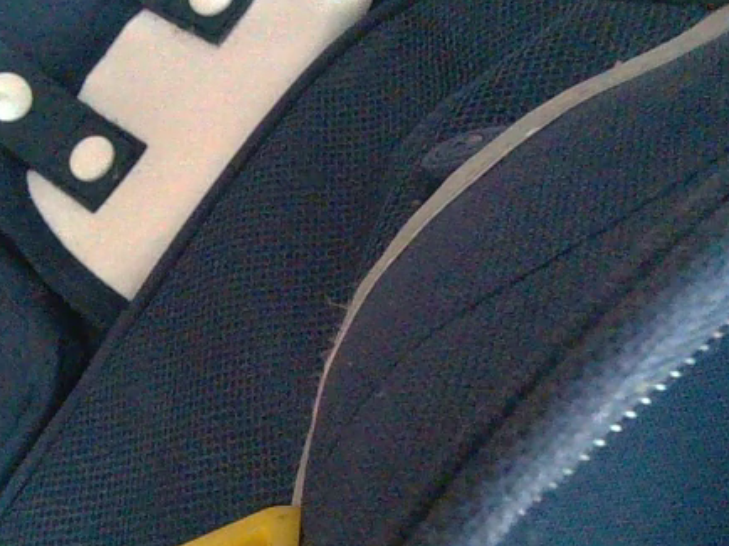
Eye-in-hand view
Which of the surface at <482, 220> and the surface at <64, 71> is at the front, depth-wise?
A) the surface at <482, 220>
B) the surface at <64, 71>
A
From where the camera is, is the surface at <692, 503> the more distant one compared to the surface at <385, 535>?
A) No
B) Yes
B
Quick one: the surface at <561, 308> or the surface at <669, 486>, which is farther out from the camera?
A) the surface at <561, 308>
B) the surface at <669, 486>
B
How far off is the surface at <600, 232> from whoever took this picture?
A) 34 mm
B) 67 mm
B
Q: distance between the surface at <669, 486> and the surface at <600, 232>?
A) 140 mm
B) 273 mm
A
